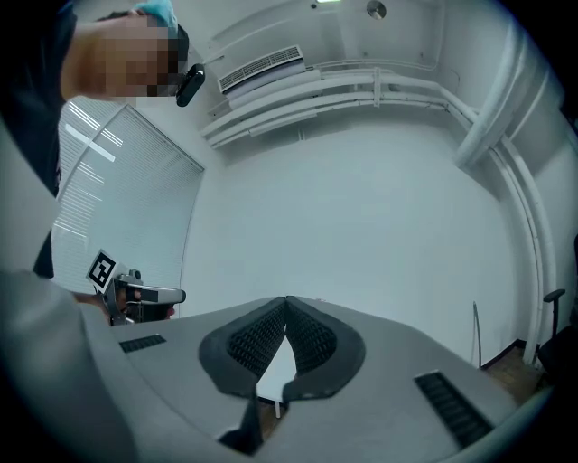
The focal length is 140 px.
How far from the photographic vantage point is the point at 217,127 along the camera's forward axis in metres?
1.308

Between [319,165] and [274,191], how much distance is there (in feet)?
1.681

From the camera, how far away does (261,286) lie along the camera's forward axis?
1.051 m

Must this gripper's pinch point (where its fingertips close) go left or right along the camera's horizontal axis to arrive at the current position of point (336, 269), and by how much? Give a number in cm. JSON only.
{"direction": "right", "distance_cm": 34.9}

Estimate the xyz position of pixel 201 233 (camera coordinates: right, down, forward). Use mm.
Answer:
(-933, 51, 1328)

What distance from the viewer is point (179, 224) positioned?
1104 mm

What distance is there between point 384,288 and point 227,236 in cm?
143.6

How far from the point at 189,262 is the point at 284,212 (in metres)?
1.045

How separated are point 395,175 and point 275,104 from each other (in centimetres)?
142.7

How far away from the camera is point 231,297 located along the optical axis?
43.36 inches

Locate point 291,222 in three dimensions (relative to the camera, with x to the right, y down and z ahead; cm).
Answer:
(2.5, -6.0, 115.1)

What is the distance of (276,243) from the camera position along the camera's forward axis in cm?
113.0

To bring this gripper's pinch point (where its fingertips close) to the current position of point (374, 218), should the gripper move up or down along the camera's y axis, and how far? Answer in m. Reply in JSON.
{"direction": "up", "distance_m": 0.134}

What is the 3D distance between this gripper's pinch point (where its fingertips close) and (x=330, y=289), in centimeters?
91.1

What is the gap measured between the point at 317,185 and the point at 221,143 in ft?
4.565

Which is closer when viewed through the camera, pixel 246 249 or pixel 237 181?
pixel 246 249

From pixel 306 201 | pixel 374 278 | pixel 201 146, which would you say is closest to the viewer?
pixel 374 278

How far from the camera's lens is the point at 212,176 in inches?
61.37

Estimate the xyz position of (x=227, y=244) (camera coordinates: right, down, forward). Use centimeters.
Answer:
(-61.5, 15.7, 129.9)

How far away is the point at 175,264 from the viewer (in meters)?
1.010

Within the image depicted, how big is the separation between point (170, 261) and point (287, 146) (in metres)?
1.744

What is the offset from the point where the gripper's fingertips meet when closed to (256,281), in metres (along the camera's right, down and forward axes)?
(-0.262, 0.386, 0.973)

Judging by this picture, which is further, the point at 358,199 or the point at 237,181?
the point at 237,181

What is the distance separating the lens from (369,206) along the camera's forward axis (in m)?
0.974

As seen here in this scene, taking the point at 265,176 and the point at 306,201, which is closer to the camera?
the point at 306,201

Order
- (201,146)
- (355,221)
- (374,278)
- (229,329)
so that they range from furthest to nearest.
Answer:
(201,146)
(355,221)
(374,278)
(229,329)

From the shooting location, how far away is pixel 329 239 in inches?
39.47
